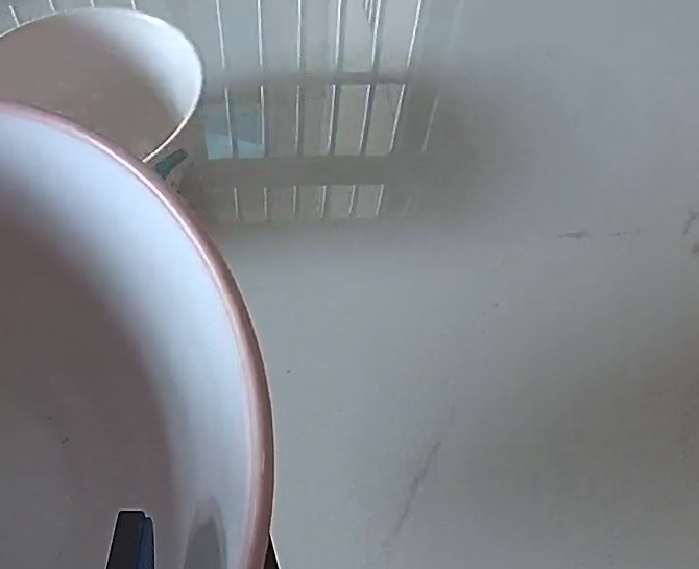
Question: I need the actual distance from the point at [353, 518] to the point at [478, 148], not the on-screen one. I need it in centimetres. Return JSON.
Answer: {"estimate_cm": 19.1}

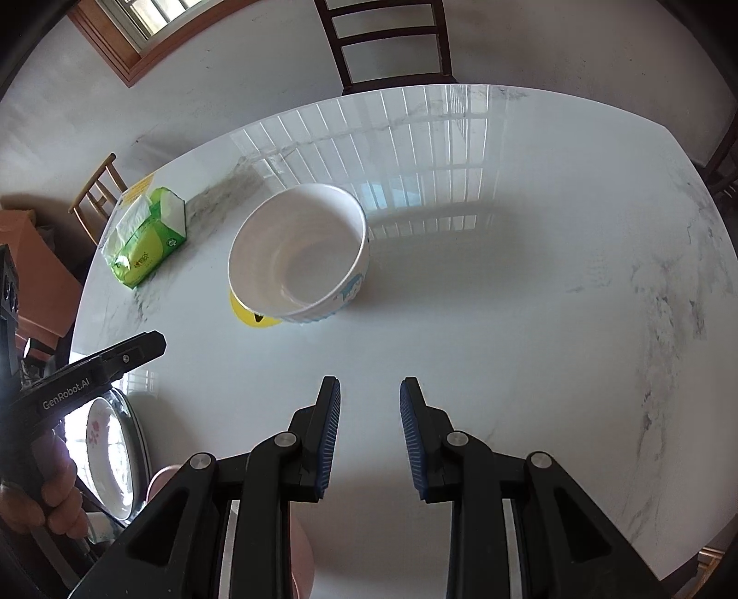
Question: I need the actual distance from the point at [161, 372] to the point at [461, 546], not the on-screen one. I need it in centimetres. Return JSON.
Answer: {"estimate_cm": 35.5}

